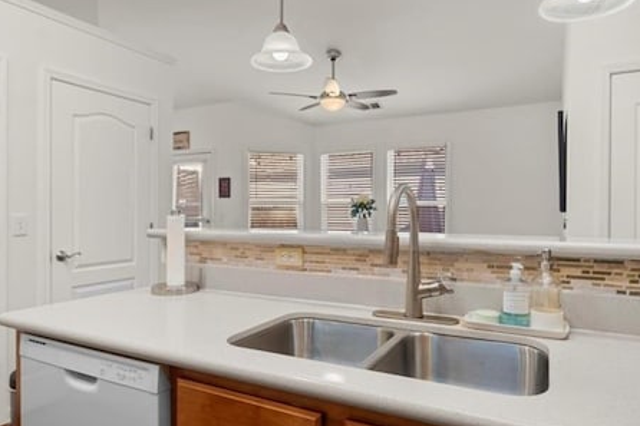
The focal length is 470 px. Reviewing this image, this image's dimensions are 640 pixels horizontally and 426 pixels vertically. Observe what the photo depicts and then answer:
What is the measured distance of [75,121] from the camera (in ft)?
9.07

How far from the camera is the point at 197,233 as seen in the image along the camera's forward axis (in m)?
1.88

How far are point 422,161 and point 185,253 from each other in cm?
472

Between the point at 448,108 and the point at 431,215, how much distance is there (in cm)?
138

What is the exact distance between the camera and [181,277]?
1.77 metres

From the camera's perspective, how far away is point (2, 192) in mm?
2410

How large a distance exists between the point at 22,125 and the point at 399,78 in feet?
11.8

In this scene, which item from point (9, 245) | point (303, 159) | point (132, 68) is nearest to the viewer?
point (9, 245)

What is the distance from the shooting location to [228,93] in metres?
5.83

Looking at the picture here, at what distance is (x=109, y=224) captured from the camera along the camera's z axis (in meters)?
2.98

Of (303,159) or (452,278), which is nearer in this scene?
(452,278)

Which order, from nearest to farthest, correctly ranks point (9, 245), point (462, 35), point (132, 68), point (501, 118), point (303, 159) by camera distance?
point (9, 245) < point (132, 68) < point (462, 35) < point (501, 118) < point (303, 159)

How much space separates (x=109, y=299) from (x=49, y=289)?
124cm

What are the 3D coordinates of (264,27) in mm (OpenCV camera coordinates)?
(-493, -1664, 4208)

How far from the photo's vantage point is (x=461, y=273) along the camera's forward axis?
1.38 metres

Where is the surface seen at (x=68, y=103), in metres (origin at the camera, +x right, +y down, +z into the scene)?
(-1.44, -0.63, 2.72)

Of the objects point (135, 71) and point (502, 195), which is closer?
point (135, 71)

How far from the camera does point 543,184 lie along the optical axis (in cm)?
537

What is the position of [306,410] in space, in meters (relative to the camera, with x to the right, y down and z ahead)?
(-0.03, 0.39, 0.93)

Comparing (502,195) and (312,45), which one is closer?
(312,45)

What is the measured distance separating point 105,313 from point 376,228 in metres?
5.18

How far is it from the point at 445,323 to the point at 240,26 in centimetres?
368

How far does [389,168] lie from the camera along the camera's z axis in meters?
6.35
